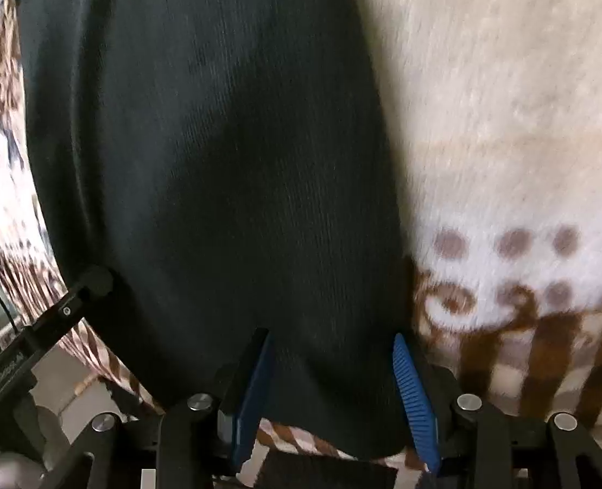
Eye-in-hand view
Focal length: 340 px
Let me know the depth of the blanket seen at (x=580, y=101). Roughly is fine.

about 6cm

depth from camera for the point at (x=492, y=93)
Roughly is fine.

about 7cm

Give me the depth of the point at (x=108, y=209). Roughly is fine.

about 19cm

Determine the additional camera distance of the point at (x=154, y=67) over the point at (x=524, y=443). Roughly is fine.

about 7cm

Which is at less depth: the point at (x=406, y=242) or the point at (x=379, y=432)?

the point at (x=406, y=242)

Estimate how far from the lens the point at (x=158, y=332) is. Roughly is fine.

about 19cm

